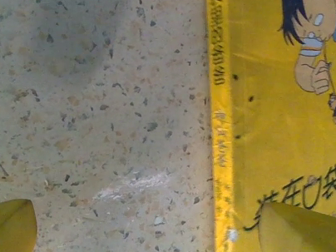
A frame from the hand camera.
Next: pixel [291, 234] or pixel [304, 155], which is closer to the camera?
pixel [291, 234]
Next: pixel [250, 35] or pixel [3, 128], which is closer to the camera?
pixel [3, 128]
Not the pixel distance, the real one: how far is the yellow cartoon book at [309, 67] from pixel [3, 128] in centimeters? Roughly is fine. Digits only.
12
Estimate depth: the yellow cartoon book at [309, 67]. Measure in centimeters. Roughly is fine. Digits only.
14
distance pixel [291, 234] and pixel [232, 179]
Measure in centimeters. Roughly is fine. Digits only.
6
